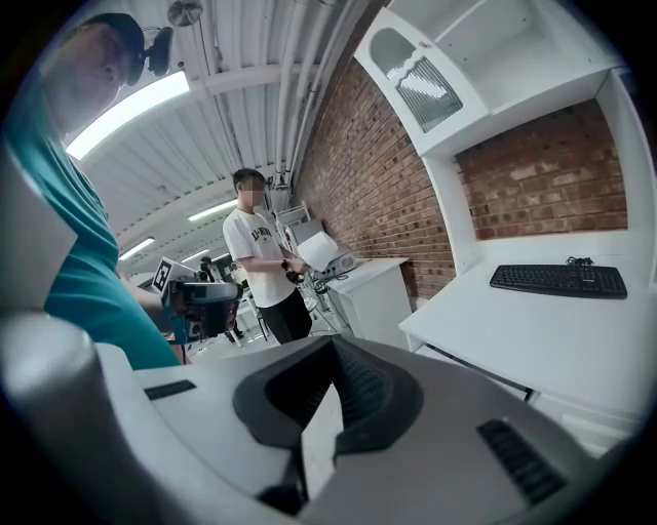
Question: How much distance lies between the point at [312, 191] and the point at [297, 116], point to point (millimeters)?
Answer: About 1228 mm apart.

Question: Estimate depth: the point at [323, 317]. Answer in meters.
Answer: The point at [323, 317] sits about 2.290 m away.

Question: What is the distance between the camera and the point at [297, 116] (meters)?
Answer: 1.339 m, roughly.

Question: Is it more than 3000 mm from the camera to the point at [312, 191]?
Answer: no

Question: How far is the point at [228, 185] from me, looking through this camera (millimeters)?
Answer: Depth: 2447 mm.

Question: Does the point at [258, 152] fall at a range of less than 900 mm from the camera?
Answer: no

